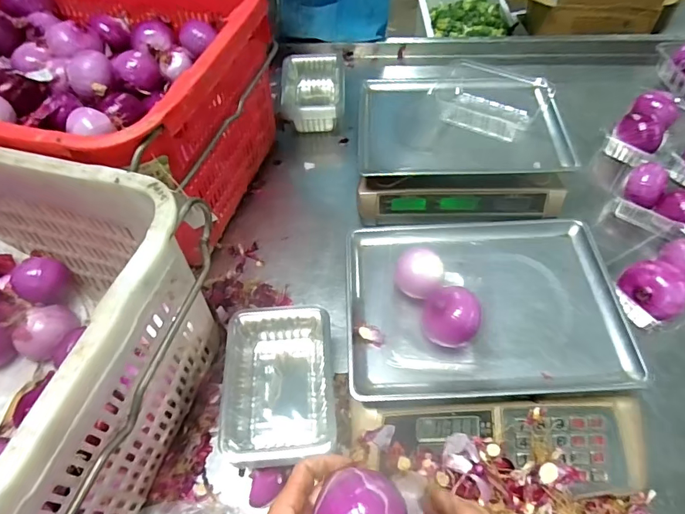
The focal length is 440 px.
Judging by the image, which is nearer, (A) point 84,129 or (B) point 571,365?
(B) point 571,365

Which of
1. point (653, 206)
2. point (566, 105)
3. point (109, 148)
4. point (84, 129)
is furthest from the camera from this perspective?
point (566, 105)

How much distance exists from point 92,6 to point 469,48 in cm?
77.5

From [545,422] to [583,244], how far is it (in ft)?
0.795

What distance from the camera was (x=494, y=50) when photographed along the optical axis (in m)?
0.983

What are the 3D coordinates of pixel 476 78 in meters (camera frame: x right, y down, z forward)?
(0.230, -0.306, 0.745)

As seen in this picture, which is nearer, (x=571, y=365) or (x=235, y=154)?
(x=571, y=365)

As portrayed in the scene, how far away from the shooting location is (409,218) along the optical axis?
713mm

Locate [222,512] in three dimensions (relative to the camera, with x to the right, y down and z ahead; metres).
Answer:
(-0.135, 0.290, 0.504)

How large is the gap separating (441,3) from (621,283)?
5.921 feet

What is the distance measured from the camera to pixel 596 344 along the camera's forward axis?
20.07 inches

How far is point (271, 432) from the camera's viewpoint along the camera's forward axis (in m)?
0.536

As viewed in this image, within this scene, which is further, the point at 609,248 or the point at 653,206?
the point at 609,248

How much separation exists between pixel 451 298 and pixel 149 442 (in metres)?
0.368

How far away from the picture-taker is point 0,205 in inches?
24.01

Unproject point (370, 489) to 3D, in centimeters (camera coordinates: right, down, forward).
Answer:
(2.1, 16.9, 32.0)

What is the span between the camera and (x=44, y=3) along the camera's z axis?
767 millimetres

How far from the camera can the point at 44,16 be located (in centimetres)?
75.2

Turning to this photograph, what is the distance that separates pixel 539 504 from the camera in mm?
471

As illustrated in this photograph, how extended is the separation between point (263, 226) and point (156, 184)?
0.338 metres

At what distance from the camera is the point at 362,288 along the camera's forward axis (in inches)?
22.71

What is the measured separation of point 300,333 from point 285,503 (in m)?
0.279

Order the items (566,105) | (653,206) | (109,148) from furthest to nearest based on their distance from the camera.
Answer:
(566,105)
(653,206)
(109,148)
